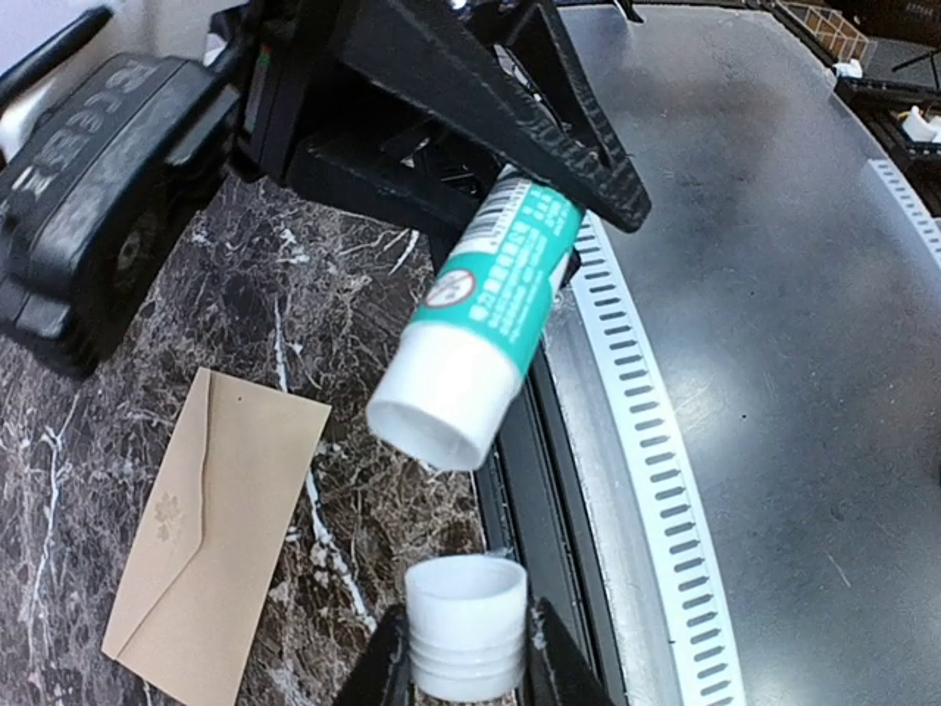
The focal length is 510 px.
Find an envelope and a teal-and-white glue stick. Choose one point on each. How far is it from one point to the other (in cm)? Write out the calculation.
Envelope: pixel (243, 444), depth ~ 30.2 cm
Teal-and-white glue stick: pixel (452, 381), depth ~ 7.7 cm
Difference across the image ~ 14.7 cm
Depth difference = 30.2 - 7.7 = 22.5 cm
Straight-line distance = sqrt(difference across the image**2 + depth difference**2) = sqrt(14.7**2 + 22.5**2) = 26.9 cm
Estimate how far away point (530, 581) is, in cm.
25.6
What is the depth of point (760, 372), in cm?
29.3
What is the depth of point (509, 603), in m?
0.080
